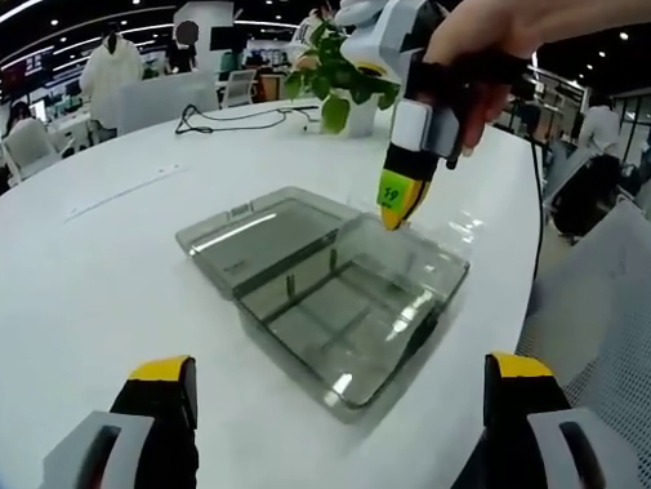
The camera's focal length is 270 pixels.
Operator: how far away is the box at pixel x=306, y=279 from the camera in this shot
[cm] Answer in JSON.
Robot: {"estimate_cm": 23}
Operator: Quick one: depth of point x=161, y=139, in cm? Answer in JSON.
Robot: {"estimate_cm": 64}
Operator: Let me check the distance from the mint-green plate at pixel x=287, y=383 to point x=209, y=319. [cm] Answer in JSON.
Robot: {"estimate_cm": null}
